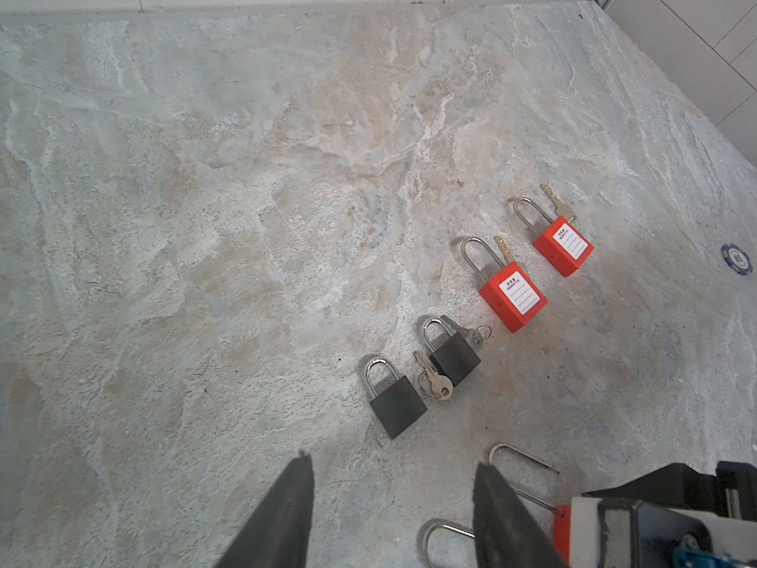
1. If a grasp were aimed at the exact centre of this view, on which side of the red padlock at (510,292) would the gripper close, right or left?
left
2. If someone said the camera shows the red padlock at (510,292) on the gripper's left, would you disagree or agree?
disagree
